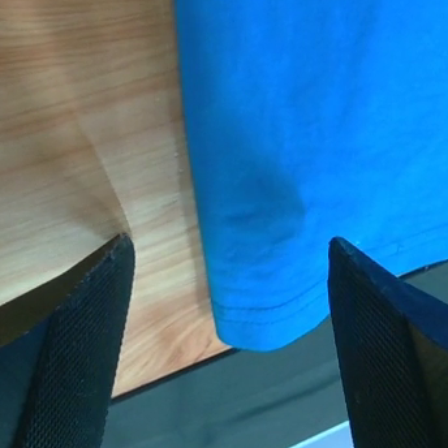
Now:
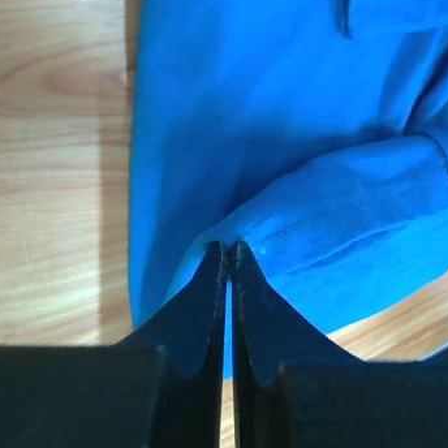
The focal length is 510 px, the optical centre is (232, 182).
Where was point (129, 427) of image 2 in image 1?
on the gripper
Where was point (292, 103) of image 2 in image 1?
out of view
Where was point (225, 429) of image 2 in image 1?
moved
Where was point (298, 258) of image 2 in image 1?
moved
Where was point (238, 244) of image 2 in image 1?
on the gripper
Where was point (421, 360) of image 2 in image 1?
on the gripper
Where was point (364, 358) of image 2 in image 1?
on the gripper
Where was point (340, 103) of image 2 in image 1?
out of view
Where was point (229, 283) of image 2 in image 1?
on the gripper
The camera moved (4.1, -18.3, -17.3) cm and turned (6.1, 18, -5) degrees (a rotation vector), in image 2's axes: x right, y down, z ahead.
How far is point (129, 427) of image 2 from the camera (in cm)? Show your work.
Match in image 1: it moves with the camera, so can't triangulate
Depth by eye ≈ 3.0 cm
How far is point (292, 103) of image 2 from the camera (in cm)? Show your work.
Match in image 1: out of view, so can't triangulate
Depth by eye ≈ 19.1 cm
